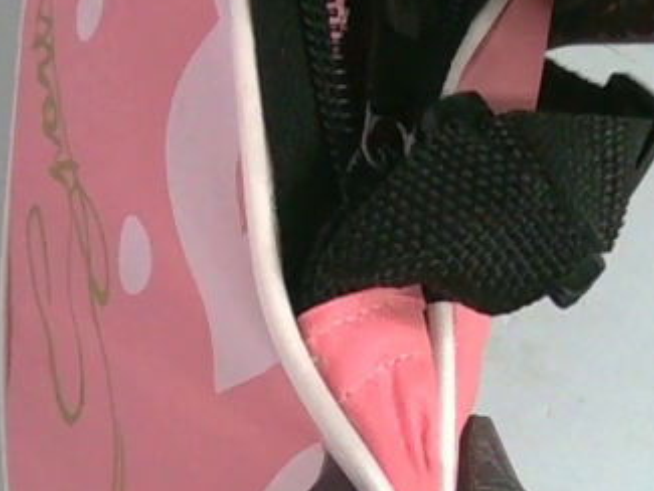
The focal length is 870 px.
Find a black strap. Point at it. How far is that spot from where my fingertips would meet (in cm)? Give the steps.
Where the fingertips would meet: at (434, 426), depth: about 14.9 cm
Black strap: at (487, 216), depth: about 9.3 cm
Ahead = object depth - fingertip depth = 9.3 - 14.9 = -5.6 cm
Right of the fingertips: about 0.7 cm
Down from the fingertips: about -2.9 cm
Total distance = sqrt(ahead^2 + right^2 + down^2) = sqrt((-5.6)^2 + 0.7^2 + (-2.9)^2) = 6.3 cm
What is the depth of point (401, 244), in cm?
9.1
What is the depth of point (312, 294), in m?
0.091
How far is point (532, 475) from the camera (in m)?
0.289
